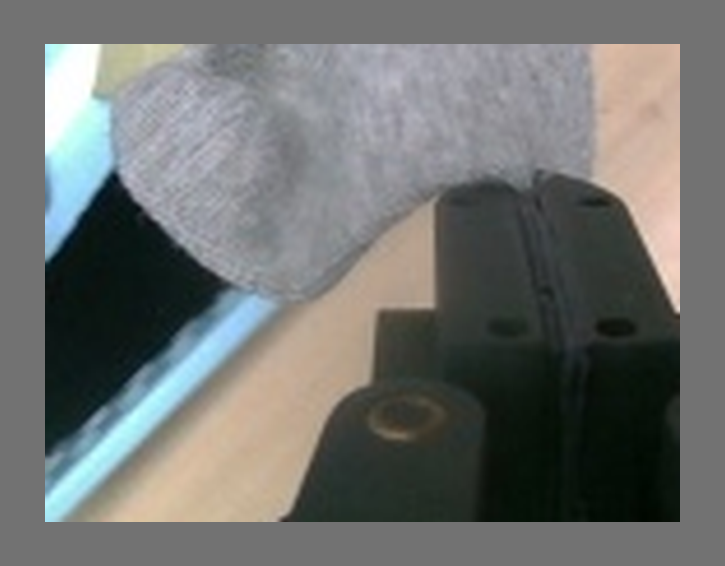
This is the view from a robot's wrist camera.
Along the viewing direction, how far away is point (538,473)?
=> Point (538,473) sits 8.3 centimeters from the camera.
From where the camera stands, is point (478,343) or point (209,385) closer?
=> In the comparison between point (478,343) and point (209,385), the closer to the camera is point (478,343).
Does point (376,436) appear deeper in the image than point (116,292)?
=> nope
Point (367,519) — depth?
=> Along the camera's viewing axis, point (367,519) is 6.3 centimeters out.
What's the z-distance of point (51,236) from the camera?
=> In camera coordinates, point (51,236) has a depth of 29.1 centimeters.
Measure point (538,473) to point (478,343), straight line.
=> The distance of point (538,473) from point (478,343) is about 1.2 centimeters.
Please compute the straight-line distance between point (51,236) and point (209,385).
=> The direct distance between point (51,236) and point (209,385) works out to 6.3 centimeters.
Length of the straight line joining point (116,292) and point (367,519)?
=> The 3D distance between point (116,292) and point (367,519) comes to 22.3 centimeters.
